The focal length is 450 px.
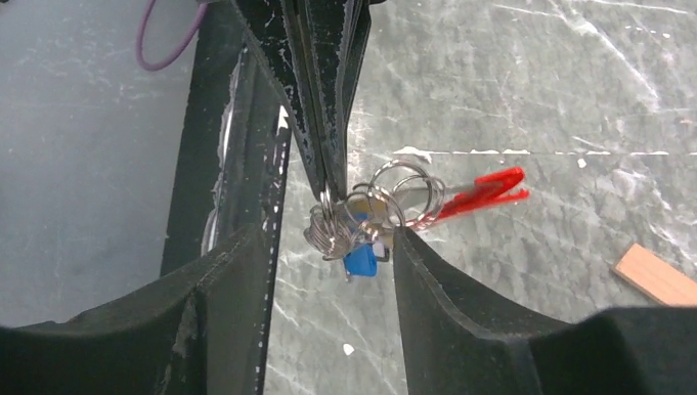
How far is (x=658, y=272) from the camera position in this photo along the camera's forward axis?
318 millimetres

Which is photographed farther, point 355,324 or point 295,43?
point 355,324

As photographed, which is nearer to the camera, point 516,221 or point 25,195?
point 516,221

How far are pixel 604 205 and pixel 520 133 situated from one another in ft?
0.281

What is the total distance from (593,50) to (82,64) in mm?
546

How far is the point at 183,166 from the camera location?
44.9 centimetres

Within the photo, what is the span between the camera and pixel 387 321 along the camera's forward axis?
37.3 cm

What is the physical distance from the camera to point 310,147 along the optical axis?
5.69 inches

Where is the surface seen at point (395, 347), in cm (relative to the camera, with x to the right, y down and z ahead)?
(3.8, 12.2, 36.8)

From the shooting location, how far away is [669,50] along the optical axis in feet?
1.175

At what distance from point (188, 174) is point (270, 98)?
11.3cm

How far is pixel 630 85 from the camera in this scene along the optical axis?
0.360m

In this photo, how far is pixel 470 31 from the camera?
0.405 m

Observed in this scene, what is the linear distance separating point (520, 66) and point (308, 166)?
0.308 metres

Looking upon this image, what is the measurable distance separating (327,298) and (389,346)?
0.066 meters

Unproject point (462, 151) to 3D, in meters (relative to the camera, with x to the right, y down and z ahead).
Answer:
(0.098, -0.040, 0.385)

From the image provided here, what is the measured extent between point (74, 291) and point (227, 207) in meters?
0.191

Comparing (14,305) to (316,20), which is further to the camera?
(14,305)

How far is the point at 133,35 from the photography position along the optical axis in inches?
19.86

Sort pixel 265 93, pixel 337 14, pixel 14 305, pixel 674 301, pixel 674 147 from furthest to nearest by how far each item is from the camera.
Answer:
pixel 14 305
pixel 265 93
pixel 674 147
pixel 674 301
pixel 337 14

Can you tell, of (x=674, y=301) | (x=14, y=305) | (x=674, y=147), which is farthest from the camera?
(x=14, y=305)

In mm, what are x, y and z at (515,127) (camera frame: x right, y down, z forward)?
(142, -60, 378)

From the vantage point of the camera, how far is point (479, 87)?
392 millimetres
